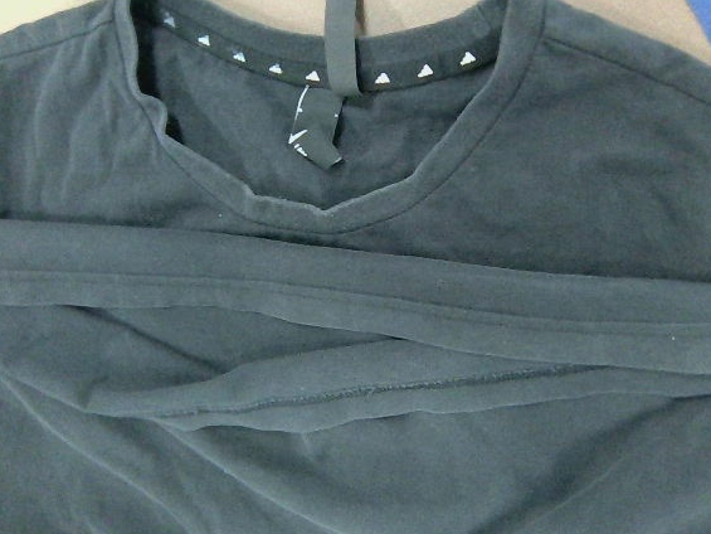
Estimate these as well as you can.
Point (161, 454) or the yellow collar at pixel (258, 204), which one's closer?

There isn't a yellow collar in this view.

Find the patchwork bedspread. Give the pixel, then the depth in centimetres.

This photo doesn't show any patchwork bedspread.

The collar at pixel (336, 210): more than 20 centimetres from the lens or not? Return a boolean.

True

